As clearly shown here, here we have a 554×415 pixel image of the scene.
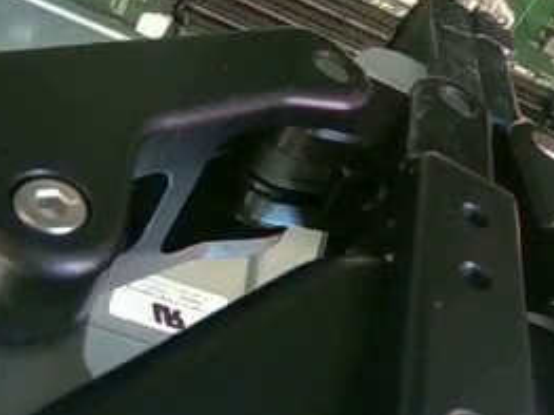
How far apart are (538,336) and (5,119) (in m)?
0.058

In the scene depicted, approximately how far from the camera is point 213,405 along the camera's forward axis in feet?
0.225

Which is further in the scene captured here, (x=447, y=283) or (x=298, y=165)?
(x=298, y=165)

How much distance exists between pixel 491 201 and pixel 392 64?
0.133ft

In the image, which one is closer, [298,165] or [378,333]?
[378,333]

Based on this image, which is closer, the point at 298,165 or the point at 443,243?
the point at 443,243

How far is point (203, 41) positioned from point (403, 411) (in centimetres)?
5.4

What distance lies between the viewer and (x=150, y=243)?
3.84 inches

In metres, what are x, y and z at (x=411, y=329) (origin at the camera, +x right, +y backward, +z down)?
(0.012, -0.073, 0.010)

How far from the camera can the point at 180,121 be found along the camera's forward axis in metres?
0.090

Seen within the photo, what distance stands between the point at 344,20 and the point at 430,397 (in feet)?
0.757

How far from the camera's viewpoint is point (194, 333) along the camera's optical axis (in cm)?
7.5

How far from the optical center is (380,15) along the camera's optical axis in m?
0.281

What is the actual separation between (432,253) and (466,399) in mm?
18

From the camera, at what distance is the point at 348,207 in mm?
113

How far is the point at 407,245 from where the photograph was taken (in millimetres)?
85

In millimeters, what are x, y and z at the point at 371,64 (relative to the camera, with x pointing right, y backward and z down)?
(14, -125, -22)

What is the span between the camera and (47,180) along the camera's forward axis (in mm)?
76

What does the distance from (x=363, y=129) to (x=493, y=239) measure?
0.027m

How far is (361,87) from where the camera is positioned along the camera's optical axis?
10.8cm

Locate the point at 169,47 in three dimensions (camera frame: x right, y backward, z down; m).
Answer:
(-0.012, -0.098, -0.019)
